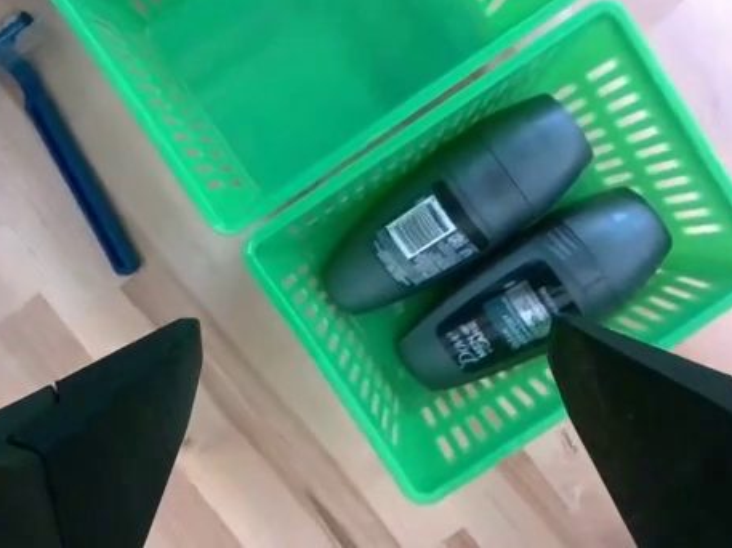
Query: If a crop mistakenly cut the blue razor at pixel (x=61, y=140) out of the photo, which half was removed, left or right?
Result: left
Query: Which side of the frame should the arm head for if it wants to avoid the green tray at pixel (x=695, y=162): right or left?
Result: left
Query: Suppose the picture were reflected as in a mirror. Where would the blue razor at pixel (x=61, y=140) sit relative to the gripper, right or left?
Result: right
